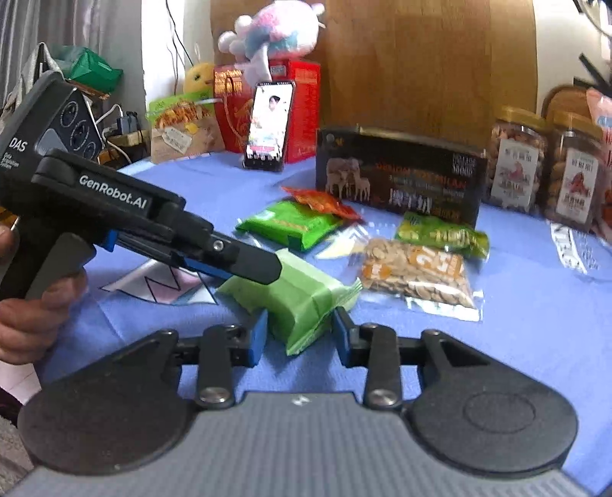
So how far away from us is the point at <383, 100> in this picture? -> 469mm
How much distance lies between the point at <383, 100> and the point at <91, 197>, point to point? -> 516mm
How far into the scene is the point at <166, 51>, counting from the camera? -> 623mm
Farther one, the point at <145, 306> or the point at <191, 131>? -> The point at <191, 131>
